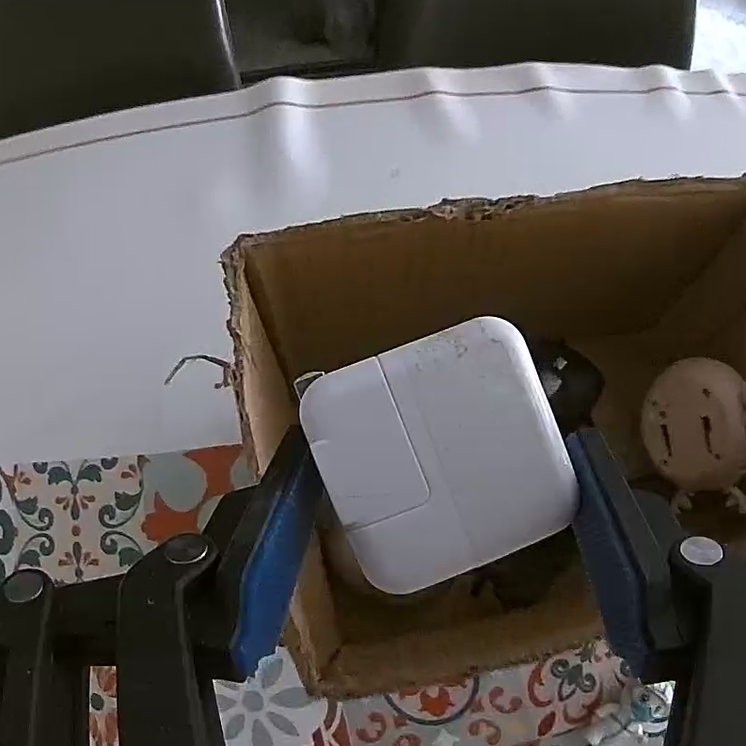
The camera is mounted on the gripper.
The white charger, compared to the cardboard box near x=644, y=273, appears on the left side in the image.
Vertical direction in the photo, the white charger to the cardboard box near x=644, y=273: up.
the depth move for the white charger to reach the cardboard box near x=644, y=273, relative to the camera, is farther
